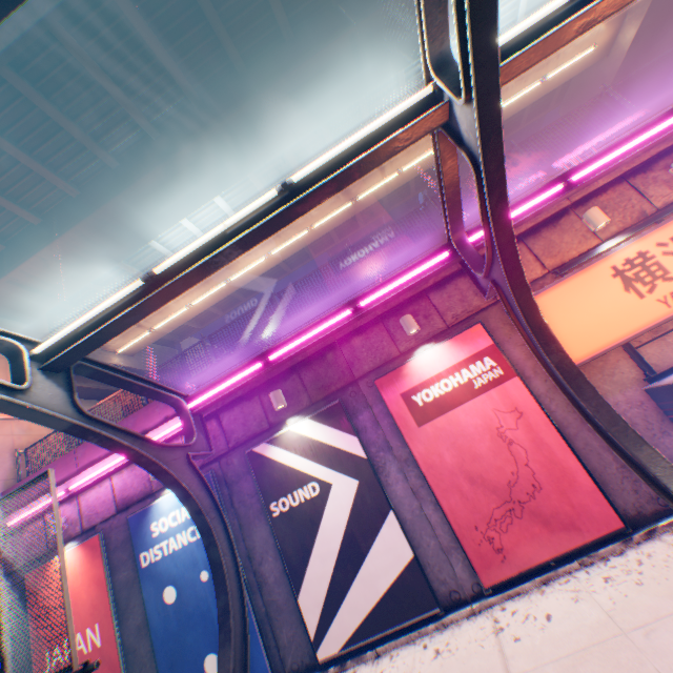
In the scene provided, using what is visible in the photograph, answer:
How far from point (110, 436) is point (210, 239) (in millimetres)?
3706

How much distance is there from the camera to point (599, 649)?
13.2 ft

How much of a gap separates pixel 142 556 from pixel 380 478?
6184mm

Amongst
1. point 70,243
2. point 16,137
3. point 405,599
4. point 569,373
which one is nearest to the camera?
point 569,373

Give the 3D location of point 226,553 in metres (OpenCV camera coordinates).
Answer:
(-2.15, 4.24, 6.58)

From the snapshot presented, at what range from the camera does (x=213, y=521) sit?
6727 mm

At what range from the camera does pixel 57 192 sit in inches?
455

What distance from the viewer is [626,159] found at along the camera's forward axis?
6406 millimetres

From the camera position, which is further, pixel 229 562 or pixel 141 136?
pixel 141 136

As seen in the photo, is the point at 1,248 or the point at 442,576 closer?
the point at 442,576

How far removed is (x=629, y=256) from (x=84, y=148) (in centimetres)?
1534

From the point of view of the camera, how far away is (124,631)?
8.00 meters

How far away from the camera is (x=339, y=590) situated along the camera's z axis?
677 cm

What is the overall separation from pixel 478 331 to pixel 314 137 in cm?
1136

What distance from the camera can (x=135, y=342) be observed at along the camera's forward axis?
17.8 meters

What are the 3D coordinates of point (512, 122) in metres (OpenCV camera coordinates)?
(9.95, -12.09, 19.02)

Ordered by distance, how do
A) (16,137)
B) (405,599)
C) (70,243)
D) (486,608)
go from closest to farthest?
(486,608) < (405,599) < (16,137) < (70,243)

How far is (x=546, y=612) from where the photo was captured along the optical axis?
16.8 feet

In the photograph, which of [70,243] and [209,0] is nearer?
[209,0]

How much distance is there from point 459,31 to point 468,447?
6428 mm

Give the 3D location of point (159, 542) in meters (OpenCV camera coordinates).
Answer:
(-4.29, 4.98, 8.16)

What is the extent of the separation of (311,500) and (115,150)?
1269 centimetres

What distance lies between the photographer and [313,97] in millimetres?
11094
